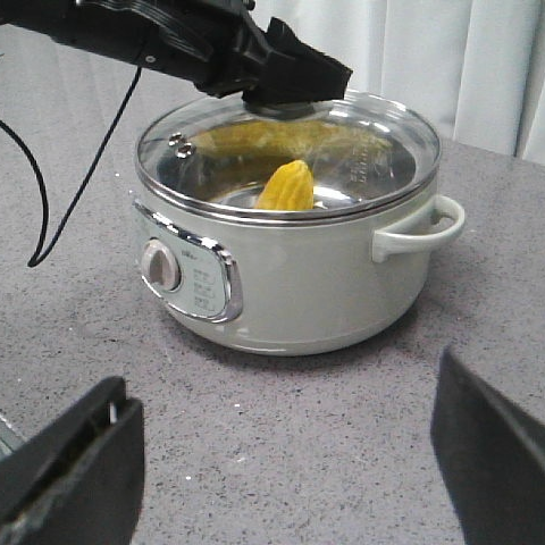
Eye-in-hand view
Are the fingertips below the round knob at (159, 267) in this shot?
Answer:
yes
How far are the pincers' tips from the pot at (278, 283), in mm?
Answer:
254 millimeters
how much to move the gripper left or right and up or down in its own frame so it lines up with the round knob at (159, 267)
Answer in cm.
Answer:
8.7 centimeters left, 7.6 centimeters down
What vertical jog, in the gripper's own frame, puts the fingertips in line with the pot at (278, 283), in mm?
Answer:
74 millimeters down
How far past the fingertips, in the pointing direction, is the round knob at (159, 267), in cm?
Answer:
27.6 centimeters
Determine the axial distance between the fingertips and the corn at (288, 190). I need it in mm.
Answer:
371 millimeters
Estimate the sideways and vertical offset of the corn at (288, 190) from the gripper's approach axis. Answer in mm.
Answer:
7 millimeters right, 42 millimeters down
